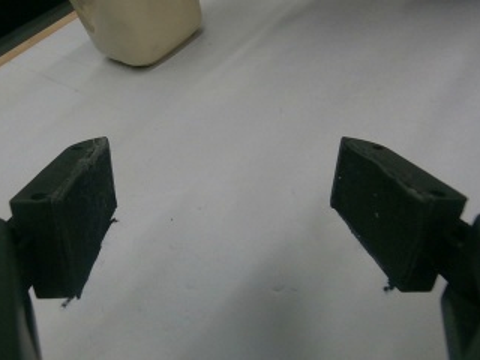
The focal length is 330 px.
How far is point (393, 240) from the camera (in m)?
0.080
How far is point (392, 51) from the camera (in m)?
0.203
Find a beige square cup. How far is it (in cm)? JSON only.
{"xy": [137, 29], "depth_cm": 23.9}
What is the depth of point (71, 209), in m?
0.079
